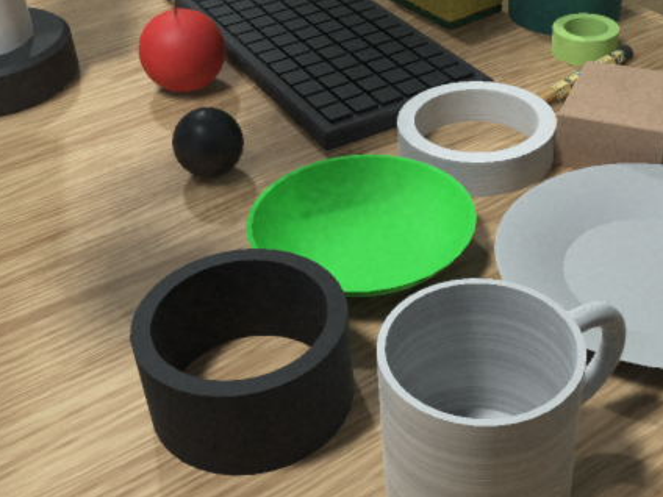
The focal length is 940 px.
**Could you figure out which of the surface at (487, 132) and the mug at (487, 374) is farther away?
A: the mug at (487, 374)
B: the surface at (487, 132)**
B

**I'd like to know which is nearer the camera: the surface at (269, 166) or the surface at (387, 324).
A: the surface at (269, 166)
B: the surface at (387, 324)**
B

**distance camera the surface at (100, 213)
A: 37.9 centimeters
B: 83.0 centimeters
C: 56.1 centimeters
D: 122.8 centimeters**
C

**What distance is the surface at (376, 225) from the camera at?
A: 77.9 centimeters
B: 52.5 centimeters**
B

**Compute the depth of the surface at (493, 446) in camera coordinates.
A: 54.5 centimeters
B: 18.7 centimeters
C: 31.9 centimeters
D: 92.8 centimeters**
C

